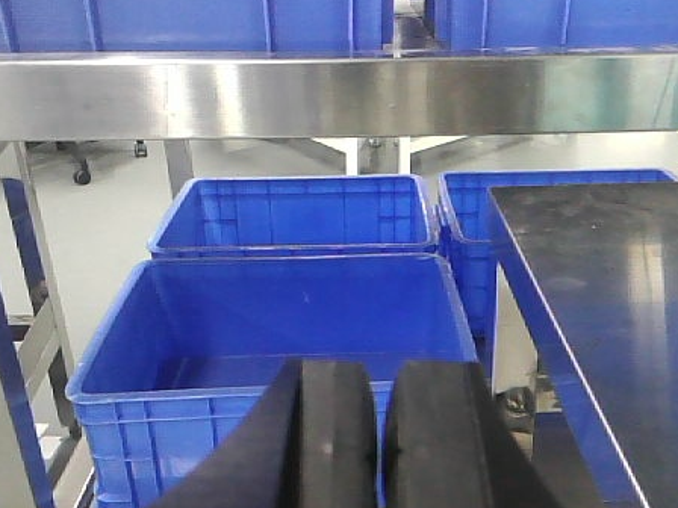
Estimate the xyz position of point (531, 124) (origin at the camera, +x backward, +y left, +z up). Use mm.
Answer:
(-579, -150, 101)

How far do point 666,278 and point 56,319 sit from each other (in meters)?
1.166

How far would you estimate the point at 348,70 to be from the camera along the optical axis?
1.832 feet

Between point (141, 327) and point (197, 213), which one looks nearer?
point (141, 327)

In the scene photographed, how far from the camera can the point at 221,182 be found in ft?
4.233

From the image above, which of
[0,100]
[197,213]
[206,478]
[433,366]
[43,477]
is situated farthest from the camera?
[197,213]

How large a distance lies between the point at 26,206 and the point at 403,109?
935 mm

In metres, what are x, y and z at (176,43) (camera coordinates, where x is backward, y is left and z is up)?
(-0.597, 0.129, 0.167)

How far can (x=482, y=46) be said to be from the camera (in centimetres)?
60.0

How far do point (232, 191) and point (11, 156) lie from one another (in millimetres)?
370

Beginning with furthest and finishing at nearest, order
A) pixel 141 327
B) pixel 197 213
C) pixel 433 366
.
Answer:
pixel 197 213
pixel 141 327
pixel 433 366

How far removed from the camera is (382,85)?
564 millimetres

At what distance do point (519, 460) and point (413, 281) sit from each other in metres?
0.948

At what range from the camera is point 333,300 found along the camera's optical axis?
104.3 cm

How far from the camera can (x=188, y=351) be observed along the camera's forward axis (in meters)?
1.067

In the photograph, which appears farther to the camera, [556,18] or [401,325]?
[401,325]

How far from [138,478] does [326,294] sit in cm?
35.6

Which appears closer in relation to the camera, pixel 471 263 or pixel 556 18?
pixel 556 18

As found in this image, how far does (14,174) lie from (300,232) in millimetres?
491

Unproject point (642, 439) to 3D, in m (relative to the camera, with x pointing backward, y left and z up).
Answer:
(-0.319, -0.129, -0.079)

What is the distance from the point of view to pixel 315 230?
1.301 m

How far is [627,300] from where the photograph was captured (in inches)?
16.93

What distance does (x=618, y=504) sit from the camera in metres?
0.303
